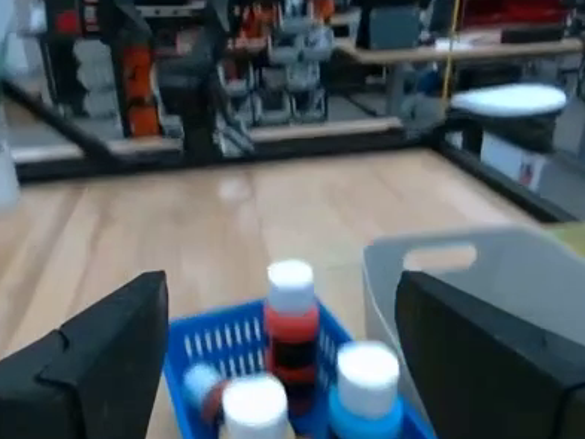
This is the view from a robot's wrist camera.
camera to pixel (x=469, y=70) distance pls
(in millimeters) About 3407 millimeters from the camera.
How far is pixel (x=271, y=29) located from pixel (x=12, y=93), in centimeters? Close to 174.2 centimeters.
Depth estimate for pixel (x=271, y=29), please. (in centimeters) It's roughly 219.4 centimeters from the lens.
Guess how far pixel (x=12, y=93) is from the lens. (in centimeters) That's 62.4 centimeters.
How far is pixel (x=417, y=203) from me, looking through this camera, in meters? About 0.616 meters.
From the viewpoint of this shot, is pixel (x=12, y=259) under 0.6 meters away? yes
